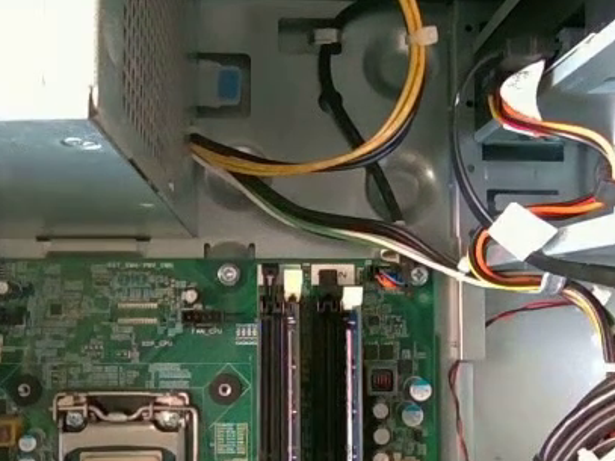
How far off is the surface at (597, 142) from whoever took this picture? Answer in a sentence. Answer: Along the camera's viewing axis, the surface at (597, 142) is 16.9 cm out.
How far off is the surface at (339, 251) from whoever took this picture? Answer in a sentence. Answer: Along the camera's viewing axis, the surface at (339, 251) is 24.1 cm out.
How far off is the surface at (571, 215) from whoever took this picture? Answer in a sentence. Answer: Along the camera's viewing axis, the surface at (571, 215) is 18.2 cm out.
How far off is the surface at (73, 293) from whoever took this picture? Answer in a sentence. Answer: Along the camera's viewing axis, the surface at (73, 293) is 22.1 cm out.
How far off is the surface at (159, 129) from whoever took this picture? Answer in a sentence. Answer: Along the camera's viewing axis, the surface at (159, 129) is 15.0 cm out.
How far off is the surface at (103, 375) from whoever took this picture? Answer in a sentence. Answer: Along the camera's viewing axis, the surface at (103, 375) is 21.8 cm out.
